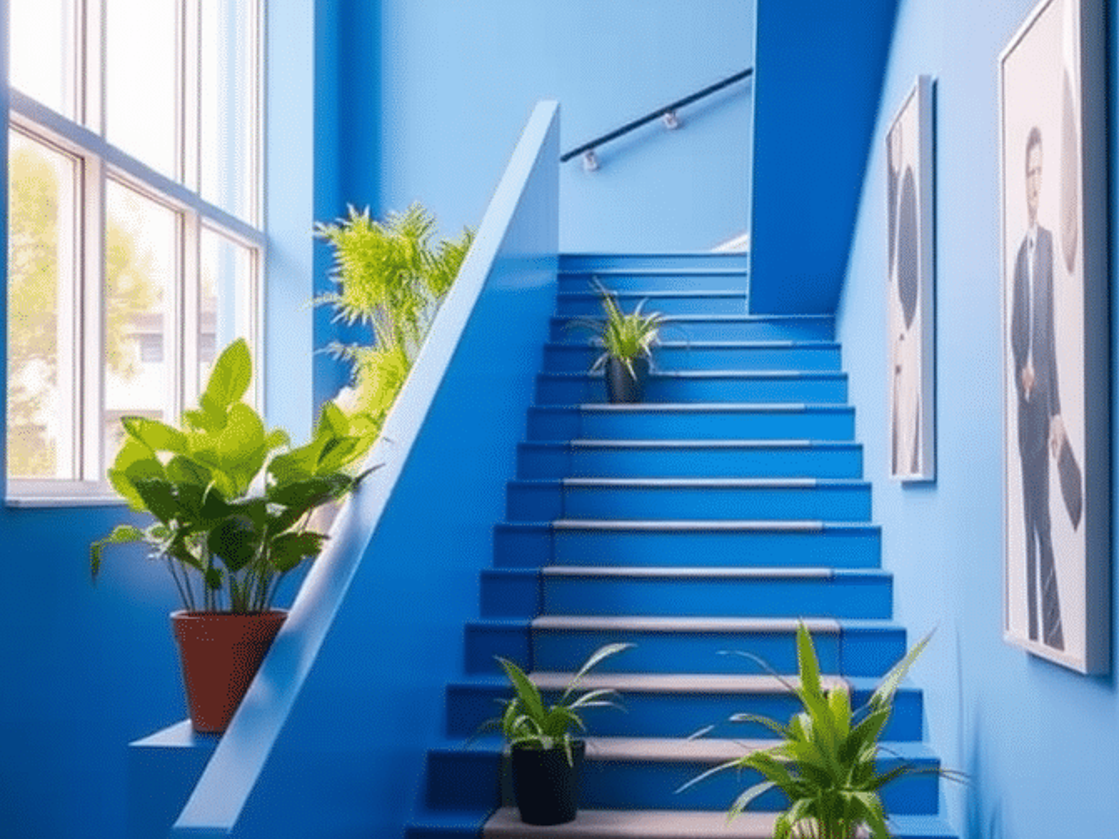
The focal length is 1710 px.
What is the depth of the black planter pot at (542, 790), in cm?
358.0
